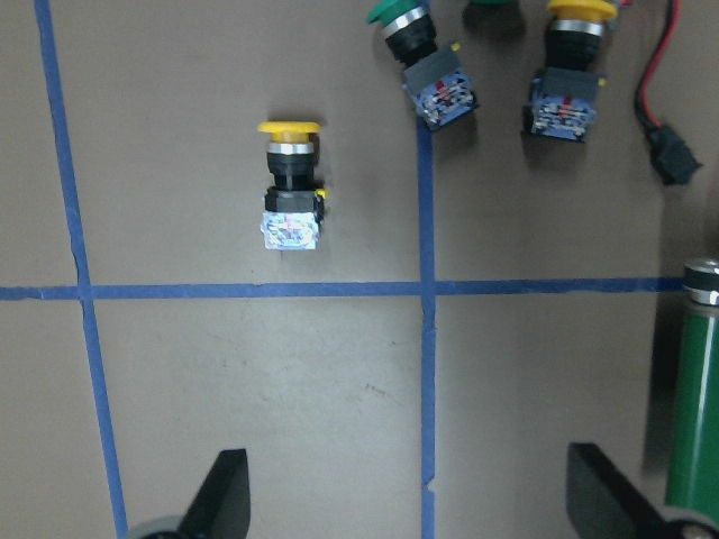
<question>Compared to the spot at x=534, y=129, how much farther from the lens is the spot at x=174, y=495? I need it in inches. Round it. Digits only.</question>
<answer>4</answer>
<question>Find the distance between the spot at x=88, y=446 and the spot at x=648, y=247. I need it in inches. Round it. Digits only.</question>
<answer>17</answer>
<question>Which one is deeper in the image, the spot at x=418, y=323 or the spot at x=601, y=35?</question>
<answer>spot at x=418, y=323</answer>
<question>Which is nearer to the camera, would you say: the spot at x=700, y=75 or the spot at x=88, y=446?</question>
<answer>spot at x=700, y=75</answer>
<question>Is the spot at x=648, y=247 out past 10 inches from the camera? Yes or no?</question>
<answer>Yes</answer>
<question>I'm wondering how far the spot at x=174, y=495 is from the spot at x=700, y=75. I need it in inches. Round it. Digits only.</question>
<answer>19</answer>
